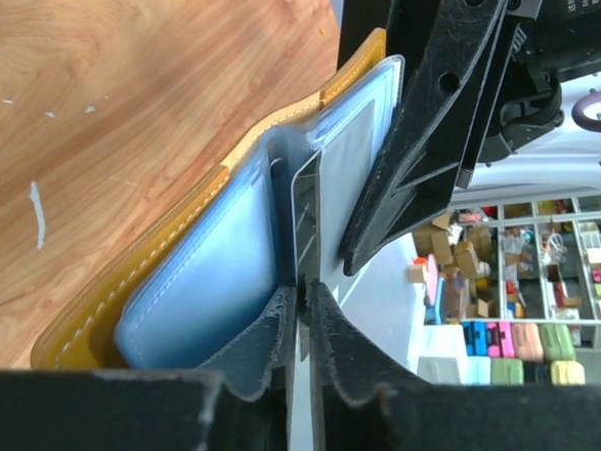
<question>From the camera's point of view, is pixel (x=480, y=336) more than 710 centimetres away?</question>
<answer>no</answer>
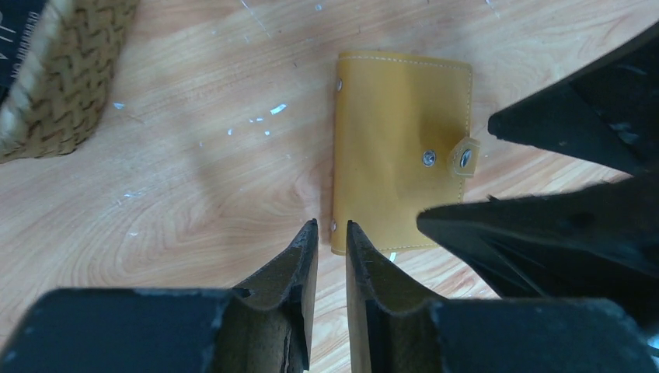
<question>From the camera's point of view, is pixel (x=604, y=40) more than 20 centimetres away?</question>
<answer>yes</answer>
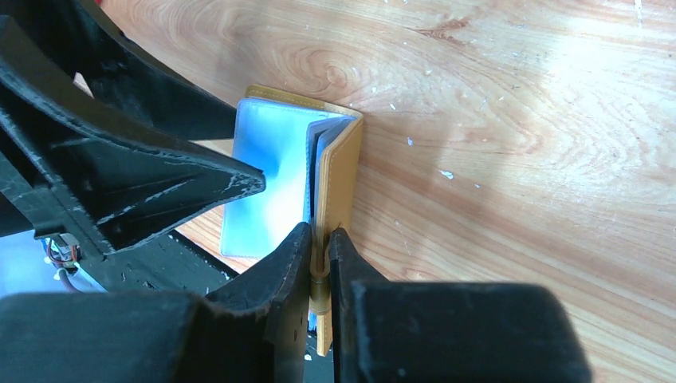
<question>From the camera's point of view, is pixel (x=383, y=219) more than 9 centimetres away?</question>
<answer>yes</answer>
